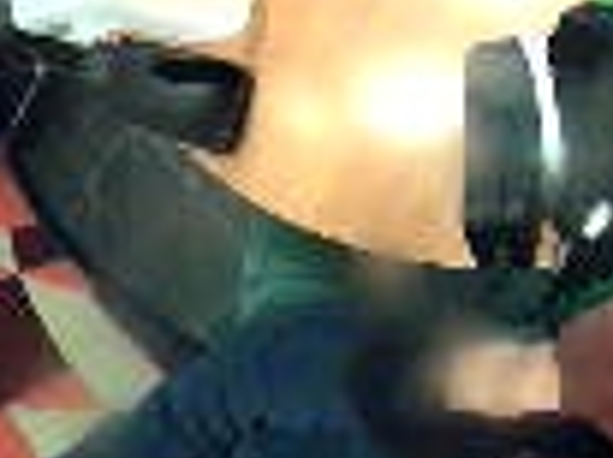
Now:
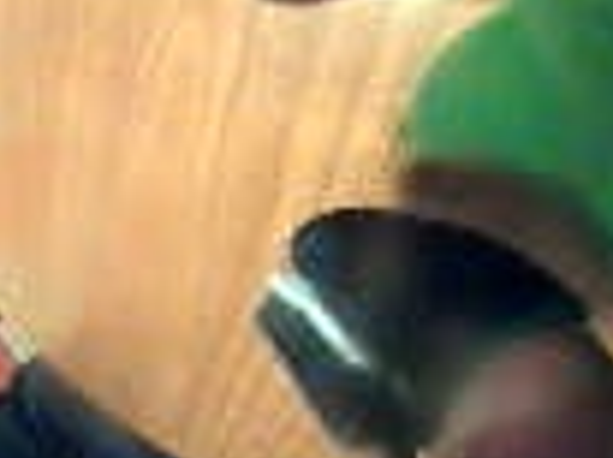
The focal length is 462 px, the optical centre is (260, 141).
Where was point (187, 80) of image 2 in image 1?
[507, 15]
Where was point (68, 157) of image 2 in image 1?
[431, 57]
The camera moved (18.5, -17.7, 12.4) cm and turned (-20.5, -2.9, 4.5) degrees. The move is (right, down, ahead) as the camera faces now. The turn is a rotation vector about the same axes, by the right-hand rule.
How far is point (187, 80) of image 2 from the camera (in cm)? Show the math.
In image 1: (507, 15)
Lens distortion: too large to triangulate
Depth by eye ≈ 10.2 cm
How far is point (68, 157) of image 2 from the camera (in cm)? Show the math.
In image 1: (431, 57)
Lens distortion: too large to triangulate
Depth by eye ≈ 13.9 cm
